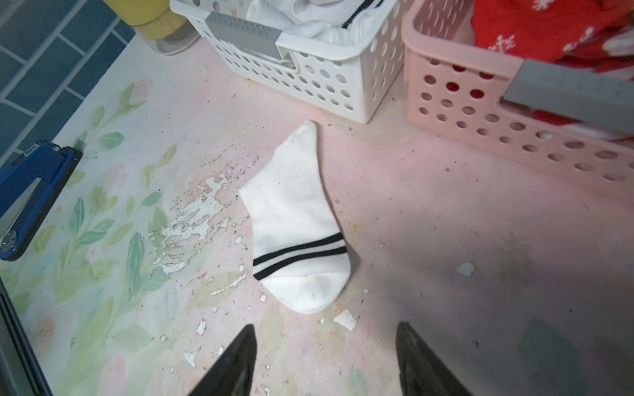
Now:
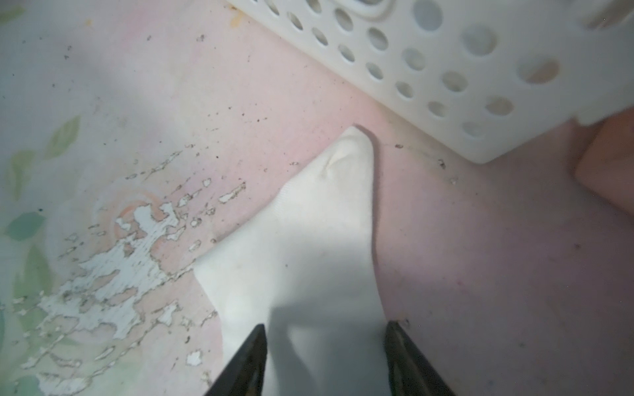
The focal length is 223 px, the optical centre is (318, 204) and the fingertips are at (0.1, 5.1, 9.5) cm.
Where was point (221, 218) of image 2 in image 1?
[248, 174]
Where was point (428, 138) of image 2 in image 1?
[343, 118]
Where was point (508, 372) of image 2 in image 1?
[384, 212]
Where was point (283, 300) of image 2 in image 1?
[278, 200]
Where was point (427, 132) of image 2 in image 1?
[337, 114]
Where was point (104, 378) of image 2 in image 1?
[195, 259]
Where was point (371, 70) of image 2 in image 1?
[307, 92]
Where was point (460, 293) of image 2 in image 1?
[361, 182]
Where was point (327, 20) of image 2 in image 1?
[285, 77]
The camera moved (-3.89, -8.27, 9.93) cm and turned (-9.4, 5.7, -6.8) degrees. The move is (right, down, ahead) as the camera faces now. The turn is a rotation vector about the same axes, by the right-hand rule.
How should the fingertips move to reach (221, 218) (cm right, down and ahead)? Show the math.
Match in image 1: (248, 174)
Lens distortion: small
Corrected for the turn = (248, 174) rotated by (9.4, -5.7, 6.8) degrees = (226, 123)
Shift in y = 123 − 218 = -95 px
Pixels from centre = 123 − 204 = -81 px
Depth = (focal length × move down − pixels from centre × move ahead) ÷ shift = (223 × (-8.27) − (-81) × 9.93) ÷ (-95) = (-1844.21 − (-804.33)) ÷ (-95) = -1039.88 ÷ (-95) = 10.9 cm
Right of the camera = (x − centre x) × depth ÷ focal length = (221 − 318) × 10.9 ÷ 223 = -4.7 cm
Down from the camera = (y − centre y) × depth ÷ focal length = (218 − 204) × 10.9 ÷ 223 = 0.7 cm
From the fingertips = (right, down, depth) − fingertips = (-4.7, 0.7, 10.9) − (0.1, 5.1, 9.5) = (-4.8, -4.4, 1.4) cm
Is that point where the fingertips would close? no
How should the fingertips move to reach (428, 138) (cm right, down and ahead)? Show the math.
Match in image 1: (343, 118)
Lens distortion: small
Corrected for the turn = (343, 118) rotated by (9.4, -5.7, 6.8) degrees = (335, 76)
Shift in x = 335 − 428 = -93 px
Pixels from centre = 335 − 318 = 17 px
Depth = (focal length × move right − pixels from centre × move ahead) ÷ shift = (223 × (-3.89) − 17 × 9.93) ÷ (-93) = (-867.47 − 168.81) ÷ (-93) = -1036.28 ÷ (-93) = 11.1 cm
Right of the camera ≈ 5.5 cm
Down from the camera ≈ -3.1 cm
From the fingertips = (right, down, depth) − fingertips = (5.5, -3.1, 11.1) − (0.1, 5.1, 9.5) = (5.4, -8.2, 1.6) cm
Is that point where the fingertips would close? no
